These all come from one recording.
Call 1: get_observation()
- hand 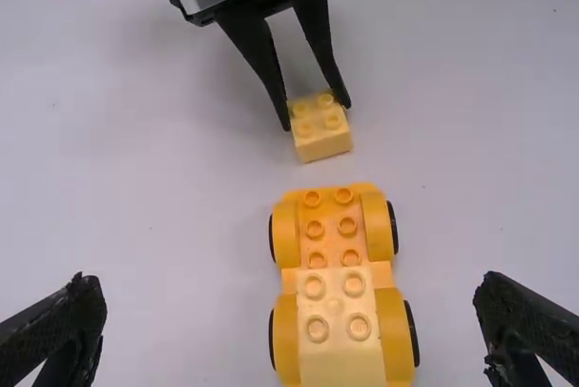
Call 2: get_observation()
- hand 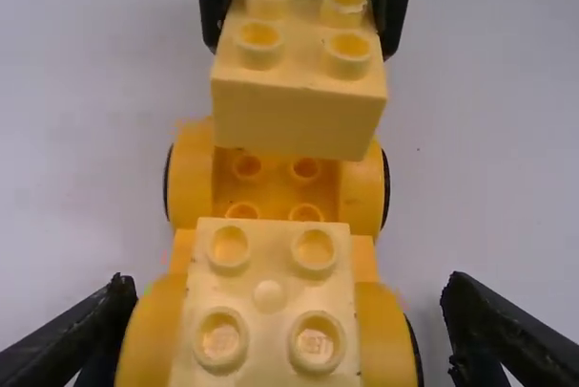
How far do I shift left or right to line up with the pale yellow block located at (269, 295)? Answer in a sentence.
The arm's lateral step to align the jaws with the pale yellow block located at (269, 295) is 3 millimeters to the left.
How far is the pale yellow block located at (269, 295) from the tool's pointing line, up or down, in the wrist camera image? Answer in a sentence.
Aligning the fingers with the pale yellow block located at (269, 295), as seen in the wrist camera, takes a vertical move of 19 millimeters up.
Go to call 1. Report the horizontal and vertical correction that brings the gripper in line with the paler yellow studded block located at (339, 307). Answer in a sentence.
To face the paler yellow studded block located at (339, 307) head-on, the hand should translate 22 millimeters to the right and 42 millimeters down.
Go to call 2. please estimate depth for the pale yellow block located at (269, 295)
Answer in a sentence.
The camera sees the pale yellow block located at (269, 295) at a depth of 70 millimeters.
